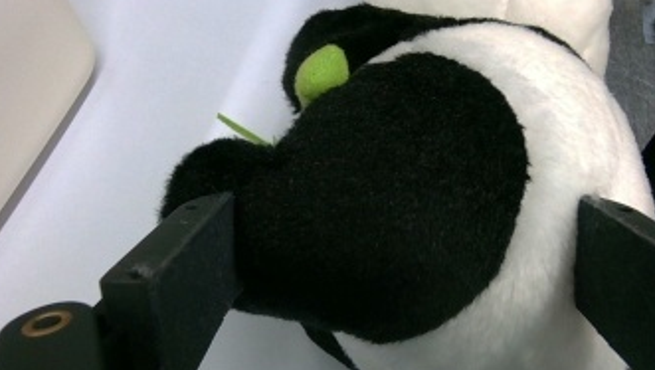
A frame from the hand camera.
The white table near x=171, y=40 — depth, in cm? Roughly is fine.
It's about 30 cm away.
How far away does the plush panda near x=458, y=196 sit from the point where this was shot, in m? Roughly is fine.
Estimated at 0.10 m.
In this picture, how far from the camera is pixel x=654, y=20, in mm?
It's about 1220 mm away.
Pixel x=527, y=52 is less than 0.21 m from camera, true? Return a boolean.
true
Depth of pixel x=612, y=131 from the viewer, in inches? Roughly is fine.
It's 4 in away.
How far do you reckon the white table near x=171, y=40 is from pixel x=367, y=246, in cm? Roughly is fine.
I'd say 26 cm.
